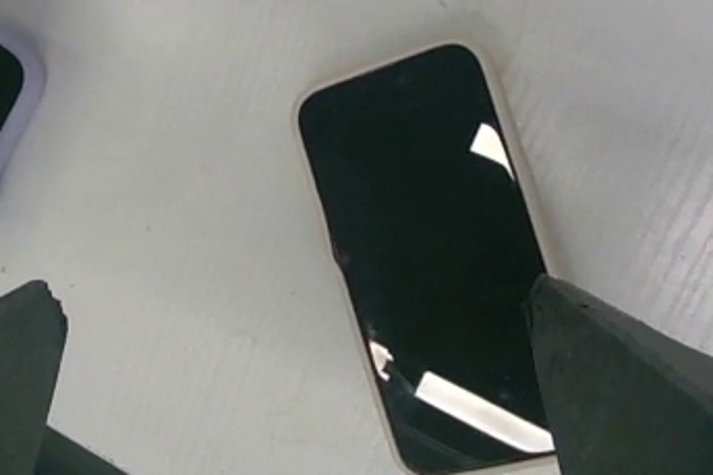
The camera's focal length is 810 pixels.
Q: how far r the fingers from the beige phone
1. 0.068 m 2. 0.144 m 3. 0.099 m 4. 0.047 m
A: 2.
